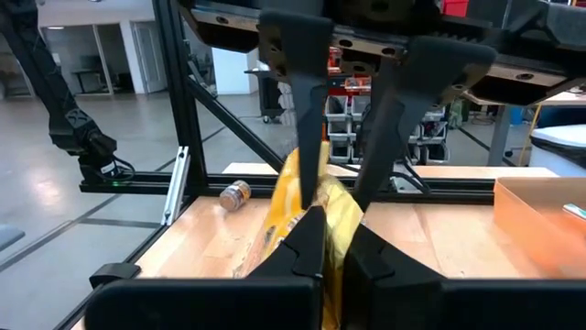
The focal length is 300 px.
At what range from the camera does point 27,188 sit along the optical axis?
2762mm

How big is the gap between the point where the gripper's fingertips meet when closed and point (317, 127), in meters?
0.037

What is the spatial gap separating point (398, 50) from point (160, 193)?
60.4 cm

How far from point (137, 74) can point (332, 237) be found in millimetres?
6090

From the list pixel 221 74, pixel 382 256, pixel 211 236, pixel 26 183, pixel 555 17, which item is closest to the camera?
pixel 382 256

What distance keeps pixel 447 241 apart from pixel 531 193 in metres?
0.184

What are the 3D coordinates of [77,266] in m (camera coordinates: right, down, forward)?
(-1.278, 0.589, 1.716)

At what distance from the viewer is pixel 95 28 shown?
476.4 centimetres

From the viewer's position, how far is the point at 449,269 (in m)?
0.380

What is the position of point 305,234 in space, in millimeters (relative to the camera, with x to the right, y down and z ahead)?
(3, 18, 79)

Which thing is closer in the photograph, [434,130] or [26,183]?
[434,130]

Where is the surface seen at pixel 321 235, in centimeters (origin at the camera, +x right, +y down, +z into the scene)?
(0.7, 1.8, 7.9)

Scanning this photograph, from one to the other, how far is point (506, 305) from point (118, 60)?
622.5cm

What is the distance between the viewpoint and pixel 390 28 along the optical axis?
126mm

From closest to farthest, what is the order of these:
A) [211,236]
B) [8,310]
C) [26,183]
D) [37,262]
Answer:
[211,236] < [8,310] < [37,262] < [26,183]

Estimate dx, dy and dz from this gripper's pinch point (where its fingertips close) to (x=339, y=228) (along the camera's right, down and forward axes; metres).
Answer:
(0.002, -0.001, -0.025)

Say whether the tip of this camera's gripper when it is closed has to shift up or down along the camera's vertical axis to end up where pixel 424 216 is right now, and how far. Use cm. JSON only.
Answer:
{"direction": "down", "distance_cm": 6.7}

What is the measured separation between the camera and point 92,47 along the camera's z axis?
193.44 inches

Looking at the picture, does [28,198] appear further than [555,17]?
Yes

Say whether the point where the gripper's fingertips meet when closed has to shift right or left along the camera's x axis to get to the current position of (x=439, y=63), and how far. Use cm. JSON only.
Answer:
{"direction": "right", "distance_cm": 4.4}

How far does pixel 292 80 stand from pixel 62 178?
145.58 inches

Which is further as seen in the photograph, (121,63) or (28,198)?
(121,63)

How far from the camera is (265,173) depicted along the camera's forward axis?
649 millimetres

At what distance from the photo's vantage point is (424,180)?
22.85 inches

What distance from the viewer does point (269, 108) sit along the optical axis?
3.820 meters

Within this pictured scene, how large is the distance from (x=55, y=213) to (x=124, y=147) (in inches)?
48.44

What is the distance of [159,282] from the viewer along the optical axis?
0.114 feet
